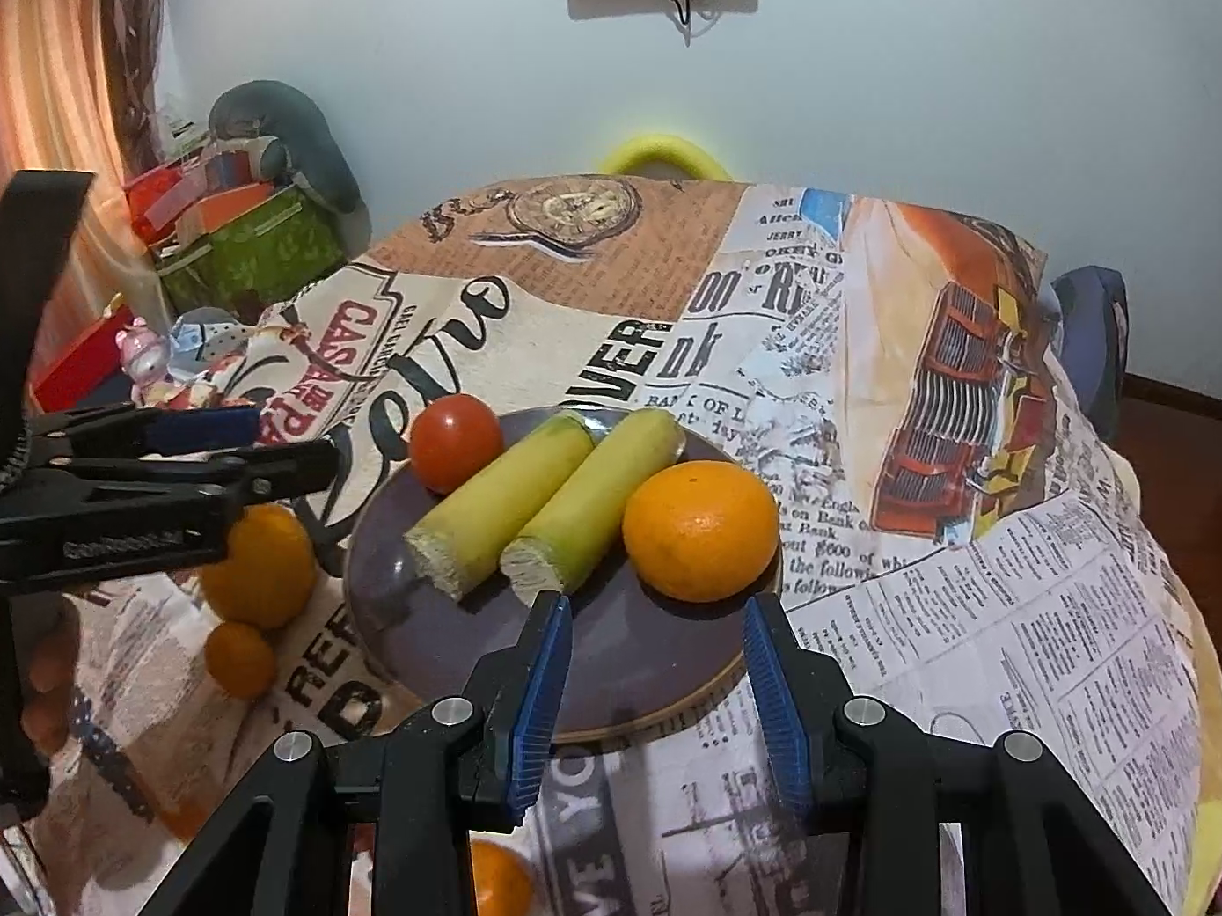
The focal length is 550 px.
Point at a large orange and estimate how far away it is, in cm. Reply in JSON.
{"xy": [700, 527], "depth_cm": 19.7}
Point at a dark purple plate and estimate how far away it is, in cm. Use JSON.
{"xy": [647, 655], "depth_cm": 20.3}
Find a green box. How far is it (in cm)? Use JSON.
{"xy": [255, 261], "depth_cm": 105.2}
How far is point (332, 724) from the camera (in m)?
0.181
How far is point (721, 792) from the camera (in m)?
0.169
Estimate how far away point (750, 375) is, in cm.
32.6
